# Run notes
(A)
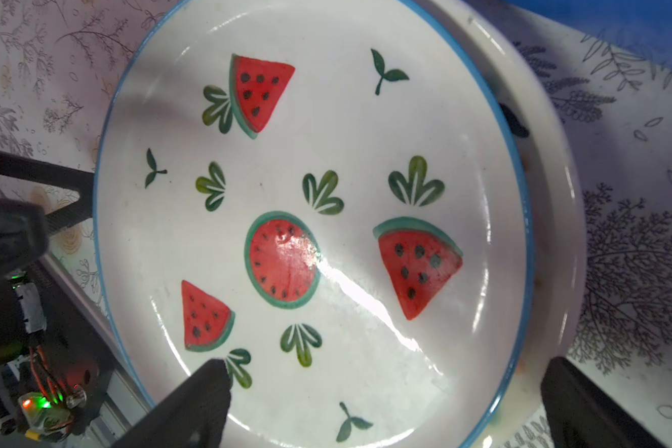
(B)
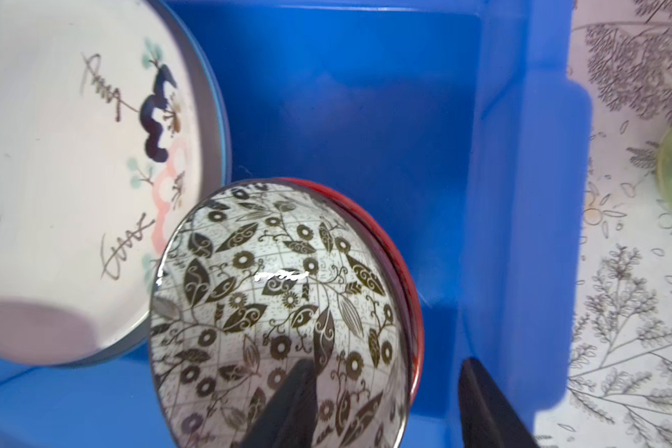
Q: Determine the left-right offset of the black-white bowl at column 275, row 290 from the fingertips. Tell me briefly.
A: Just about 0.056 metres left.
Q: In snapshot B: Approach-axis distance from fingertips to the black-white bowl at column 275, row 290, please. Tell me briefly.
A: Roughly 0.073 metres ahead of the tips.
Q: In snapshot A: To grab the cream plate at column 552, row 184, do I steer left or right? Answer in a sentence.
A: I'm going with right.
